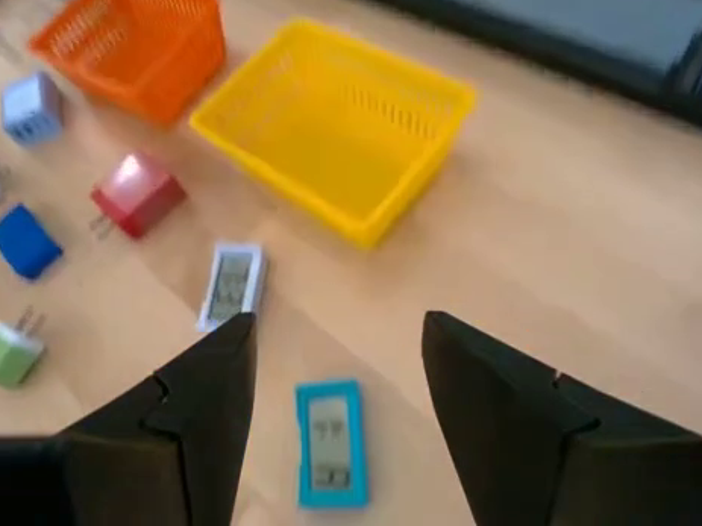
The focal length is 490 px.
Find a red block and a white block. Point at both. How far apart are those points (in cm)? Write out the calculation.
Red block: at (134, 193), depth: about 35.5 cm
White block: at (226, 284), depth: about 31.7 cm
Gap in the image plane: about 9.6 cm
Depth gap = 35.5 - 31.7 = 3.8 cm
Distance = sqrt(gap in the image plane^2 + depth gap^2) = sqrt(9.6^2 + 3.8^2) = 10.3 cm
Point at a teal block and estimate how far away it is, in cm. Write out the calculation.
Pixel: (326, 438)
Opposite edges: (299, 445), (365, 444)
Span in the image = sqrt((365 - 299)^2 + (445 - 444)^2) = 66 px
Actual span: about 3.5 cm
Distance = focal length * actual span / span in the image = 490 * 3.5 / 66 = 26.0 cm
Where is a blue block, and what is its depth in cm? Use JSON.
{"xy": [21, 241], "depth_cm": 37.4}
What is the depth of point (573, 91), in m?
0.332
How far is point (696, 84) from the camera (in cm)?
28.3
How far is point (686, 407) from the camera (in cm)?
23.7
